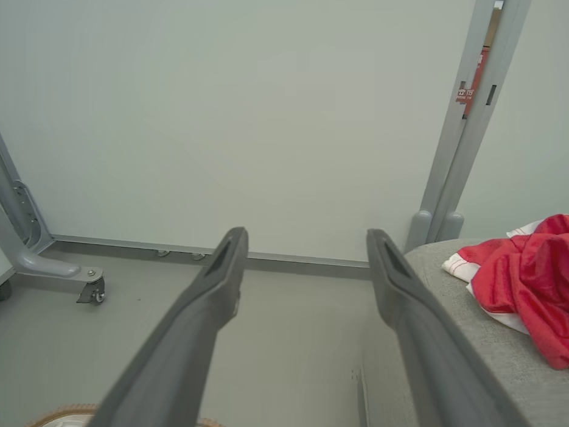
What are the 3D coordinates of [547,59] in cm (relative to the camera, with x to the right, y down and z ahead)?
(44.5, -26.1, 46.9)

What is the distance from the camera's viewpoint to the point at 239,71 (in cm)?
54.7

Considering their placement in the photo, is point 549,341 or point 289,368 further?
point 289,368

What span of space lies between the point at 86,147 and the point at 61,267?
286 millimetres

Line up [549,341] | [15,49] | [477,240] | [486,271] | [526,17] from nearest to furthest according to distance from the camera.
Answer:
[549,341]
[486,271]
[477,240]
[526,17]
[15,49]

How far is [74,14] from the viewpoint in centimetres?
52.5

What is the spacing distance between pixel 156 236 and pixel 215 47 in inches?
18.94

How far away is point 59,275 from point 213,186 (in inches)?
16.46

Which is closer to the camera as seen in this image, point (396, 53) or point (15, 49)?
point (396, 53)

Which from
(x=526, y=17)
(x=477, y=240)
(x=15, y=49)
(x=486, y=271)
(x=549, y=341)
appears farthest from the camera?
(x=15, y=49)

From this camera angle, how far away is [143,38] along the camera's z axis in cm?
53.6

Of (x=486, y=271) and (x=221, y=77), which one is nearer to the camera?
(x=486, y=271)

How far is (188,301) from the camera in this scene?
8.0cm

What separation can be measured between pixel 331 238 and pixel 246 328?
282 millimetres

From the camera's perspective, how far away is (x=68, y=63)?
574mm

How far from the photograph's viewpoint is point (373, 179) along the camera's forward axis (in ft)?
2.050

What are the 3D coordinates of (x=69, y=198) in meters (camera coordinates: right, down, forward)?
(-0.533, -0.036, 0.748)

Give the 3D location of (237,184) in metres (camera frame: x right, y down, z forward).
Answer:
(-0.104, -0.063, 0.672)

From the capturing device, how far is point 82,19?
0.530 metres

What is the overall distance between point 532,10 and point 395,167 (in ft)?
1.078

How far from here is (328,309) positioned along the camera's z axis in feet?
2.320

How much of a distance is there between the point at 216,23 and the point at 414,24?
333 mm

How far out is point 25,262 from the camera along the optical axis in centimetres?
69.2
